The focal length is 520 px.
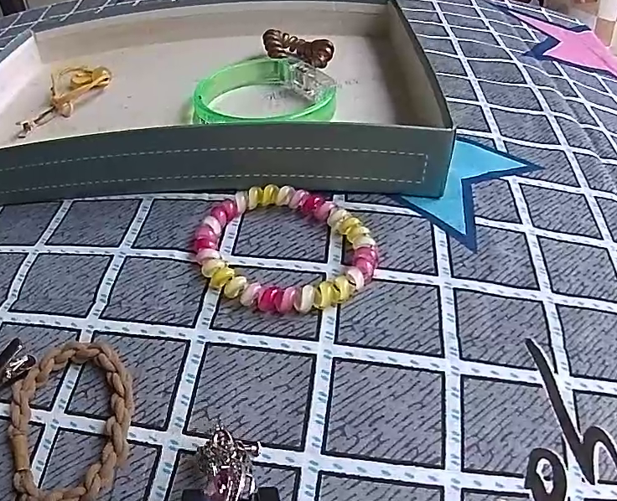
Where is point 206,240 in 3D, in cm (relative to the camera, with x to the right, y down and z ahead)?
(-3.9, -0.5, 20.0)

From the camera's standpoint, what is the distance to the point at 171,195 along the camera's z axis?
23.4 centimetres

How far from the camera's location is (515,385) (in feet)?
0.530

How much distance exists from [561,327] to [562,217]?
0.072 metres

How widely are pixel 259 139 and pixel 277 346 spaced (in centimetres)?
9.1

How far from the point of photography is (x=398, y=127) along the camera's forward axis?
0.208 meters

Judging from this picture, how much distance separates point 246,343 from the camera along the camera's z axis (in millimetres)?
171

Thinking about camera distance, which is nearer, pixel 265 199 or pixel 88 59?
pixel 265 199

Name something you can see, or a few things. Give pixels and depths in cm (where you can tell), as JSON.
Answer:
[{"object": "green bangle", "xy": [265, 98]}, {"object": "brown bow clip", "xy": [298, 45], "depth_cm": 32.8}, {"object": "grey tray", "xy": [173, 169], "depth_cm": 22.5}, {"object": "brown braided hair tie", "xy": [72, 429]}, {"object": "gold chain", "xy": [72, 85]}]

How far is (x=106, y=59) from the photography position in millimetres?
366

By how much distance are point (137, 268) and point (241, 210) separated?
0.163ft

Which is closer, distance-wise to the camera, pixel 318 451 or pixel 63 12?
pixel 318 451

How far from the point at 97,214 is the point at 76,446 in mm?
119

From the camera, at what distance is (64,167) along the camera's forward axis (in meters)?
0.222

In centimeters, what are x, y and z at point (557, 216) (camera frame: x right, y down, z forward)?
(12.0, -2.2, 22.9)

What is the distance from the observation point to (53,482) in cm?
13.3

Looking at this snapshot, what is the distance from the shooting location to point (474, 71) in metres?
0.343

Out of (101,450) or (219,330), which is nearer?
(101,450)
